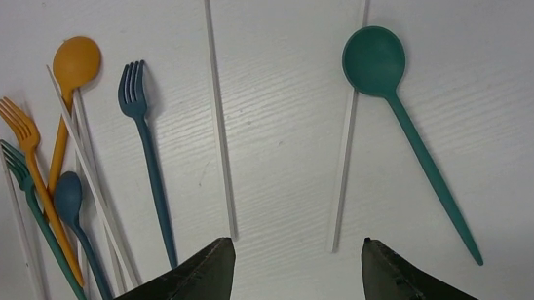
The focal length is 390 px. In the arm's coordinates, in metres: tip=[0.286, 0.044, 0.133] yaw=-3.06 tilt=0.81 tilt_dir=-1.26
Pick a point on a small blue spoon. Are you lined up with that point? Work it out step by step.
Small blue spoon: at (70, 200)
Going straight down, the gripper lands at: (342, 207)
Gap right in the image ≈ -0.229 m
Gap up in the image ≈ 0.005 m
Image right, in the arm's axes = (cos(yaw), sin(yaw)) = (cos(-3.06), sin(-3.06)) = (-0.997, -0.082)
Image up, in the arm's axes = (-sin(yaw), cos(yaw)) = (0.082, -0.997)
Move = gap right × image right + gap up × image up = -0.229 × (-0.997, -0.082) + 0.005 × (0.082, -0.997) = (0.229, 0.014) m
Target = tip + move = (0.286, 0.044) + (0.229, 0.014) = (0.515, 0.058) m
Distance to move = √(0.229² + 0.014²) = 0.229 m
Lined up (within 0.02 m)? 0.229 ≥ 0.02, so no
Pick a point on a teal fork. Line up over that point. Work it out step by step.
Teal fork: at (21, 170)
Going straight down, the gripper lands at: (342, 207)
Gap right in the image ≈ -0.293 m
Gap up in the image ≈ 0.030 m
Image right, in the arm's axes = (cos(yaw), sin(yaw)) = (cos(-3.06), sin(-3.06)) = (-0.997, -0.082)
Image up, in the arm's axes = (-sin(yaw), cos(yaw)) = (0.082, -0.997)
Move = gap right × image right + gap up × image up = -0.293 × (-0.997, -0.082) + 0.030 × (0.082, -0.997) = (0.295, -0.006) m
Target = tip + move = (0.286, 0.044) + (0.295, -0.006) = (0.581, 0.038) m
Distance to move = √(0.295² + (-0.006)²) = 0.295 m
Lined up before the move (within 0.02 m)? 0.295 ≥ 0.02, so no
